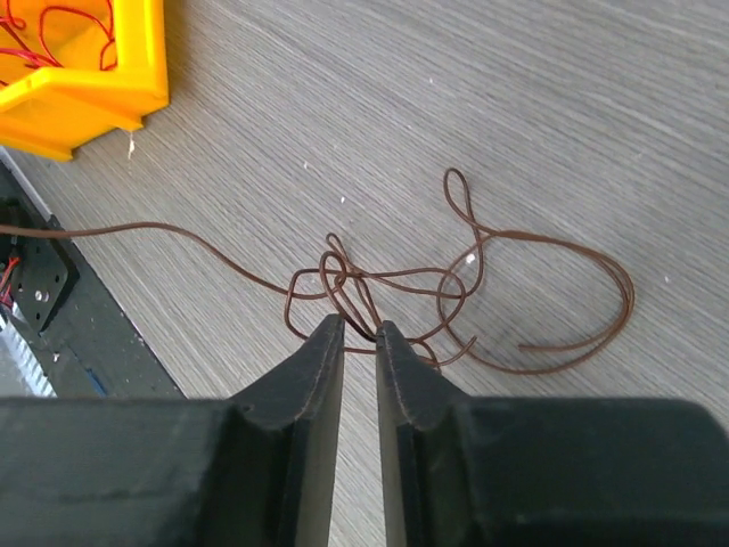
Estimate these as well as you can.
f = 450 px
For the point at (x=337, y=365) versus the point at (x=5, y=137), the deeper object is the point at (x=5, y=137).
In camera coordinates, the point at (x=529, y=111) has a depth of 20.8 centimetres.
Along the camera's viewing axis, the point at (x=344, y=248) is 25.0 centimetres out.
